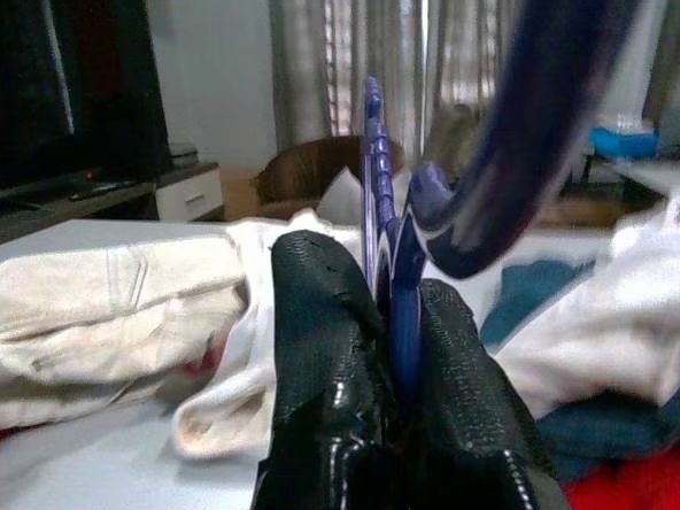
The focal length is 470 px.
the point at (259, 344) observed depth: 33.7 centimeters
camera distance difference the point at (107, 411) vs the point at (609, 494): 10.8 centimeters
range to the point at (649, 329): 27.1 centimeters
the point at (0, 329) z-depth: 37.4 centimeters
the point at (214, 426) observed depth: 32.0 centimeters
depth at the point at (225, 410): 32.3 centimeters
